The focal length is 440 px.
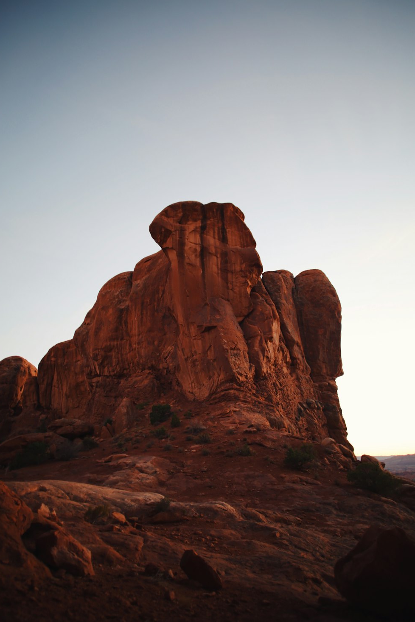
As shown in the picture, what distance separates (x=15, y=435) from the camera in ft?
115

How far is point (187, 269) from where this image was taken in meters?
25.0

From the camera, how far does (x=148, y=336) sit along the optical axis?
28973 mm

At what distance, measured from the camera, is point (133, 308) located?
1182 inches

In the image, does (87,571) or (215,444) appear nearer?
(87,571)

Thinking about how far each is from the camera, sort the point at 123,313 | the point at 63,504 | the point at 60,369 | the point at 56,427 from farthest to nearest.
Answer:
the point at 60,369, the point at 123,313, the point at 56,427, the point at 63,504

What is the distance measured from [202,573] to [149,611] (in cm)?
121

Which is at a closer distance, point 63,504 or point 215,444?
point 63,504

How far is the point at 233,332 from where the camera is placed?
23.7 meters

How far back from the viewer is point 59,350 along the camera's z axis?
39.6 metres

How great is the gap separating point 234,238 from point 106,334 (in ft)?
38.5

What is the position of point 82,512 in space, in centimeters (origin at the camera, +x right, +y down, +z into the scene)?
(-241, 389, 849)

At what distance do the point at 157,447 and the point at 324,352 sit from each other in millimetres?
18748

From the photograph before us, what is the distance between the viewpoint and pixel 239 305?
2548cm

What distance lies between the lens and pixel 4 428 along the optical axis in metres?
38.2

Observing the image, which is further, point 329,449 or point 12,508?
point 329,449

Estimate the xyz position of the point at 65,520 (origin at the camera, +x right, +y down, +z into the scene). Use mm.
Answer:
(-2505, 3703, 7802)

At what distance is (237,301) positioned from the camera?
25452 millimetres

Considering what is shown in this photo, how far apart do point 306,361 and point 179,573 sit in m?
27.4

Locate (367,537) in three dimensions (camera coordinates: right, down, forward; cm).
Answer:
(225, 319, 620)

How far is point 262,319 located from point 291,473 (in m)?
11.8

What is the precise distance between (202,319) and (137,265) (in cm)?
1096

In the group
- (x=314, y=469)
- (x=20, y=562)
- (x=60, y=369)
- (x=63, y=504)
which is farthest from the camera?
(x=60, y=369)
